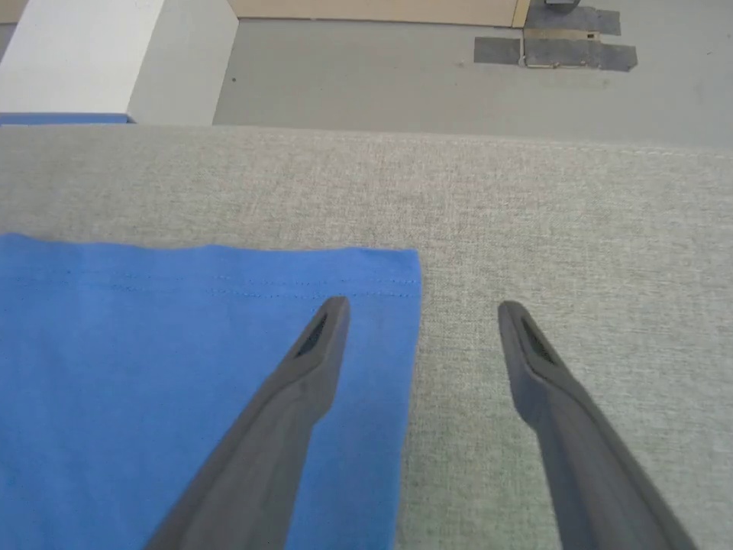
From where the picture was taken, the garment near (147, 343) is about 15.9 cm away.
The straight-line distance between pixel (493, 415) and the garment near (147, 343) is 13.7 cm.
Comparing pixel (493, 415) and pixel (263, 197), the more distant object is pixel (263, 197).
The 3D distance between pixel (263, 197) and pixel (670, 363) comes to 18.3 cm.
The distance from pixel (711, 211) to pixel (461, 163) is 11.3 cm.
The depth at pixel (670, 279) is 13.9 cm.
Looking through the camera, pixel (711, 211) is about 14.8 cm away.
